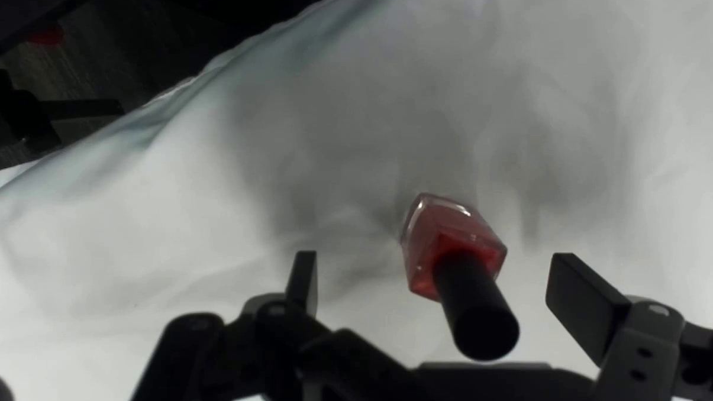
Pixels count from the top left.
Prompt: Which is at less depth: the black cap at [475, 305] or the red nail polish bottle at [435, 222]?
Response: the black cap

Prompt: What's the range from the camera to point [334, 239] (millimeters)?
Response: 193 millimetres

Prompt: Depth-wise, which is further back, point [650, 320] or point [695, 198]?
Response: point [695, 198]

